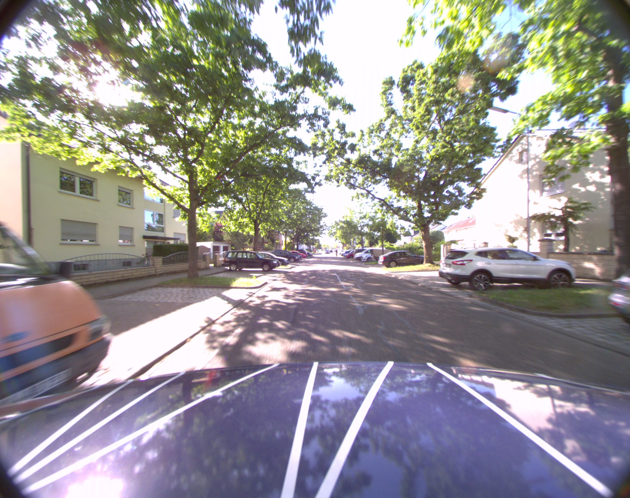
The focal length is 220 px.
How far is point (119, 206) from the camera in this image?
15.5 meters

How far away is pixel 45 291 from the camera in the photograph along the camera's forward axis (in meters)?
2.54

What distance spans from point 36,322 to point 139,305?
18.5 feet

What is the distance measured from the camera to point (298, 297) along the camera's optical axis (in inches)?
314

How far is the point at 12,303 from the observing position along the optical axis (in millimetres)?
2026

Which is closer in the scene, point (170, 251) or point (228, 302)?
point (228, 302)

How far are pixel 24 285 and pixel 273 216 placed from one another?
2025cm

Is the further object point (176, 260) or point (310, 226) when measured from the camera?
point (310, 226)

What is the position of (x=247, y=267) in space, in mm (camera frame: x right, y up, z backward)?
(-5212, -1252, -16871)

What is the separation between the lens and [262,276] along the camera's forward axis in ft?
48.2

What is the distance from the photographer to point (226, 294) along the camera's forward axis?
8799mm

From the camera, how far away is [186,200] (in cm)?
1104

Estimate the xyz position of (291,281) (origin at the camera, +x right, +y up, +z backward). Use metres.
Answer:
(-1.36, -1.65, -12.04)

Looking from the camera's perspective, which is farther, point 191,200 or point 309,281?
point 309,281

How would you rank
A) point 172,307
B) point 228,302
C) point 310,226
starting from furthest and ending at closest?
point 310,226
point 228,302
point 172,307

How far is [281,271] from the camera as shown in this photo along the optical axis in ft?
58.6

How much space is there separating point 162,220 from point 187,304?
16677 mm

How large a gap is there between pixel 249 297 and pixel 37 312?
6.31m

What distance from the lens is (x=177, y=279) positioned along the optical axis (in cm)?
1213

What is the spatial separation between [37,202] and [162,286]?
8.33m

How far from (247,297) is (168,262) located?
11.0 metres

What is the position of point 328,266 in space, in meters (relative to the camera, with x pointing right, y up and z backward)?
(1.18, -1.44, -21.54)

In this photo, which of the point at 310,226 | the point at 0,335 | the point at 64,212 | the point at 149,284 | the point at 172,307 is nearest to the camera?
the point at 0,335
